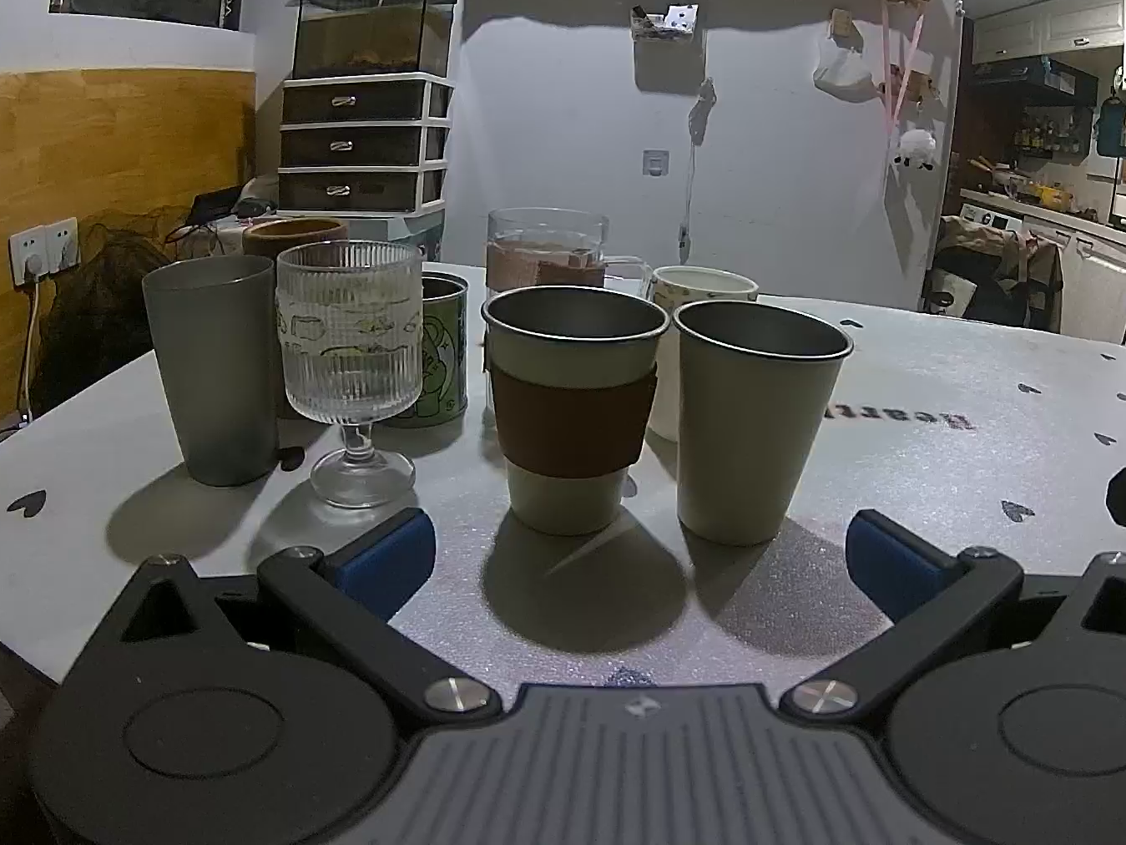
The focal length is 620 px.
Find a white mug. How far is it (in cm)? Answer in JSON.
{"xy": [676, 285], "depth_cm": 35.5}
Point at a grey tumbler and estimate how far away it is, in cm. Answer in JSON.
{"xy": [208, 307], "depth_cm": 25.0}
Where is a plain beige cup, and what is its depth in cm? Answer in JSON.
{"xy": [759, 367], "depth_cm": 25.5}
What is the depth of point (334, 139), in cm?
109.5
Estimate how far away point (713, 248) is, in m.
1.39
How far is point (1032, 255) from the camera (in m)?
1.41
